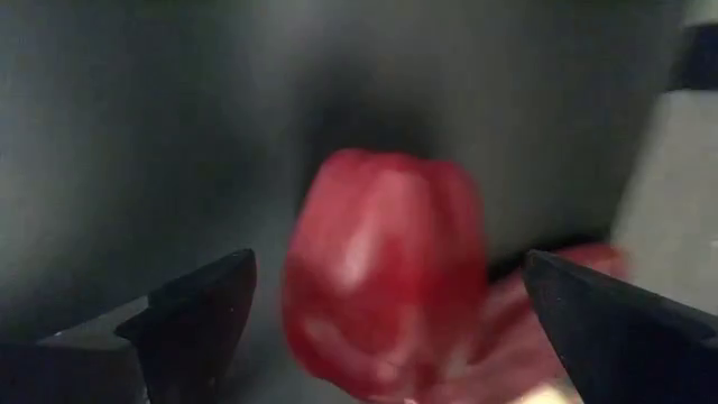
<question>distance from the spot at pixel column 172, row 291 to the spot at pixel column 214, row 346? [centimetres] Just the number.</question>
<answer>1.7</answer>
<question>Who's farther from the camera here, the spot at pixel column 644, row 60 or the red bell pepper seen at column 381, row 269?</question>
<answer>spot at pixel column 644, row 60</answer>
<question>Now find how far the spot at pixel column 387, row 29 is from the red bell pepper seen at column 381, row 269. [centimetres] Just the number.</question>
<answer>9.3</answer>
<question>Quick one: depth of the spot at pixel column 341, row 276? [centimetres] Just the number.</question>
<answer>11.0</answer>
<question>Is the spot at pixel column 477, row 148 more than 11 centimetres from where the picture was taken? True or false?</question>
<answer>true</answer>
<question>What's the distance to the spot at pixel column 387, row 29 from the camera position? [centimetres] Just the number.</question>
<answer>14.0</answer>
